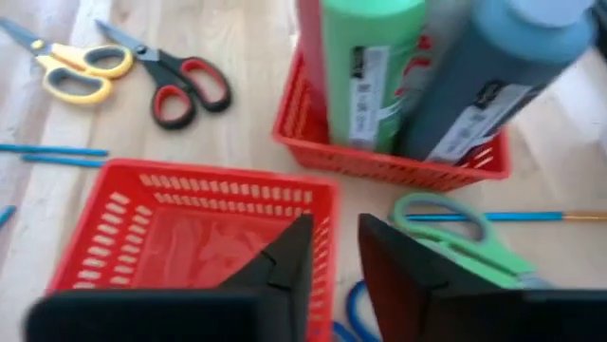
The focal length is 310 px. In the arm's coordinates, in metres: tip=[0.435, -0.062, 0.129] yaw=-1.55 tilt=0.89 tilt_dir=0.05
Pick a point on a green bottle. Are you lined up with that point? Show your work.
Green bottle: pixel (372, 28)
Where the gripper would land, going straight down: (328, 266)
Offset right in the image ≈ 0.020 m
Offset up in the image ≈ 0.086 m
Image right, in the arm's axes = (cos(yaw), sin(yaw)) = (cos(-1.55), sin(-1.55)) = (0.021, -1.000)
Image up, in the arm's axes = (-sin(yaw), cos(yaw)) = (1.000, 0.021)
Move = offset right × image right + offset up × image up = 0.020 × (0.021, -1.000) + 0.086 × (1.000, 0.021) = (0.086, -0.018) m
Target = tip + move = (0.435, -0.062) + (0.086, -0.018) = (0.521, -0.080) m
Distance to move = √(0.086² + (-0.018)²) = 0.088 m
Lined up (within 0.02 m)? 0.088 ≥ 0.02, so no
